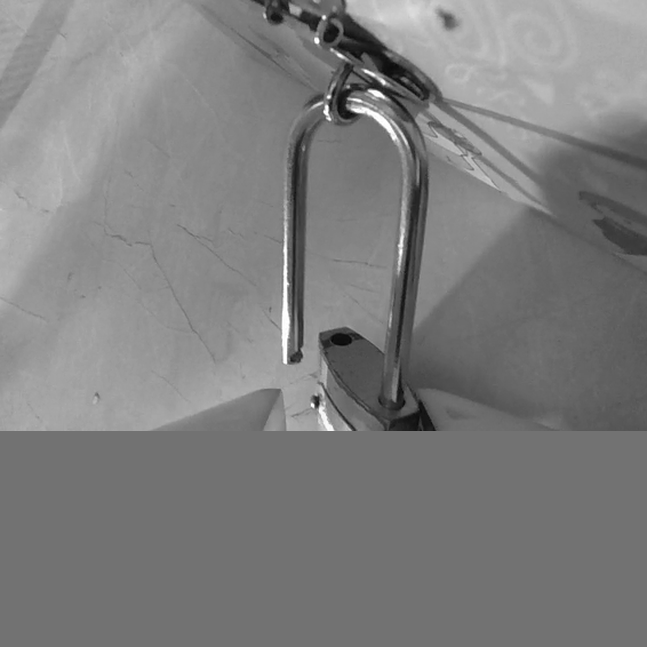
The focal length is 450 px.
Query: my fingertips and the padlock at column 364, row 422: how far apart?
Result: 1.0 cm
